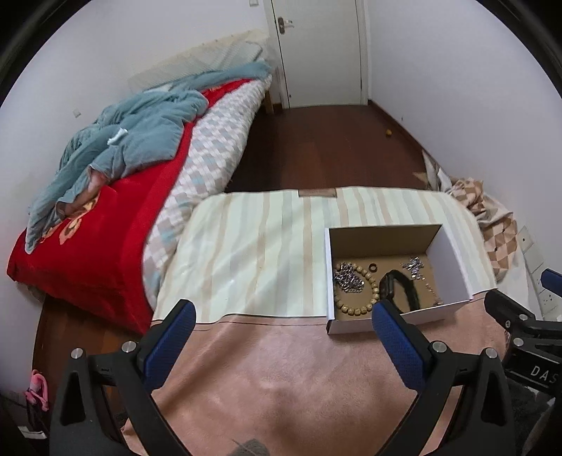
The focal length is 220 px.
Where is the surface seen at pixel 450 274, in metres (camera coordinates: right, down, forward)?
(0.227, 0.048, 0.222)

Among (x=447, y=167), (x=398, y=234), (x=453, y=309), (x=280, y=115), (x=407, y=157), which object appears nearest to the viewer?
(x=453, y=309)

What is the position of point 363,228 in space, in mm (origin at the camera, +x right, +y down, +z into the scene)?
(104, -13, 263)

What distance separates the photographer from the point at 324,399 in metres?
0.20

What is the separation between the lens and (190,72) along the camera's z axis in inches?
58.91

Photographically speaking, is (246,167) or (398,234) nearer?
(398,234)

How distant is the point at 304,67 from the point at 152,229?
7.002ft

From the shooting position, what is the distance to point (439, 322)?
0.743ft

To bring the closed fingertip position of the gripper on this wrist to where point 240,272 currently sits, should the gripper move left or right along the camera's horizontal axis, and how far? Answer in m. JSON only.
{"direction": "left", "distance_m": 0.063}

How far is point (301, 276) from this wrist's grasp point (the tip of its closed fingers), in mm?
176

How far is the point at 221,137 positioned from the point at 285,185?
1.893ft

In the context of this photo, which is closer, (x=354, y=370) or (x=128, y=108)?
(x=354, y=370)

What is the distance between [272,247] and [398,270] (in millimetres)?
193

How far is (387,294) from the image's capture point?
24.1 cm

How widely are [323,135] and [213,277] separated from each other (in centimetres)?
150.9

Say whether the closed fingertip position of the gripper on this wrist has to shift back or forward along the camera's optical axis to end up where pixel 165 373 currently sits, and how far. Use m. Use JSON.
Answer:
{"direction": "back", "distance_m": 0.064}

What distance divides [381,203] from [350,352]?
0.894 ft

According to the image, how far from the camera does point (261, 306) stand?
0.907 feet

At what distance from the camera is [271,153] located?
1397 mm

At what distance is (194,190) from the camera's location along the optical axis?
46.2 cm

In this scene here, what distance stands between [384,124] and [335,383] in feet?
6.51

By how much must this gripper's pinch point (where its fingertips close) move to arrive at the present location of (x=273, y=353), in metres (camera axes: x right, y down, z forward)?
(-0.012, 0.110, 0.113)

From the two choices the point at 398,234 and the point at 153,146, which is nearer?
the point at 398,234

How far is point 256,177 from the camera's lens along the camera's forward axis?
4.065 feet

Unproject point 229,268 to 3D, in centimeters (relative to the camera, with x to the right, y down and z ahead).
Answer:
(-8.3, 4.7, 32.7)

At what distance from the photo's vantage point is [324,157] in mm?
1295

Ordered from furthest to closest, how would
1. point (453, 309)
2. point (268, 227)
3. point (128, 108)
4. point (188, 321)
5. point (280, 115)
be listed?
point (280, 115) > point (128, 108) > point (268, 227) > point (453, 309) > point (188, 321)
